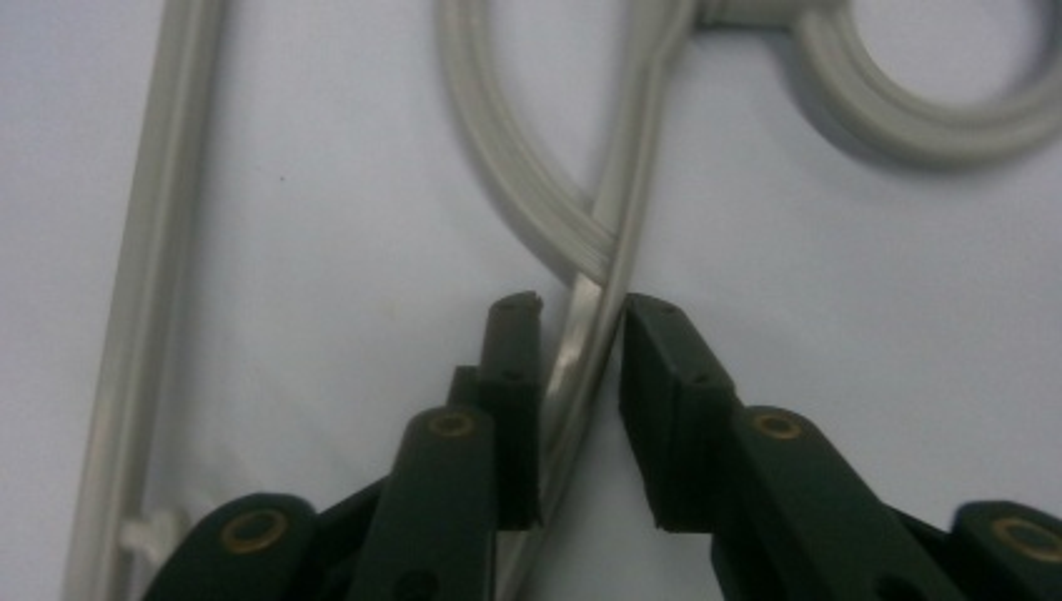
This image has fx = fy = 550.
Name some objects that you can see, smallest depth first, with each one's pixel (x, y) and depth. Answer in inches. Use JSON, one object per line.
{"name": "gray plastic rod", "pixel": [599, 244], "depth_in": 4.2}
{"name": "gray plastic rod", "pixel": [164, 184], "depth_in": 4.5}

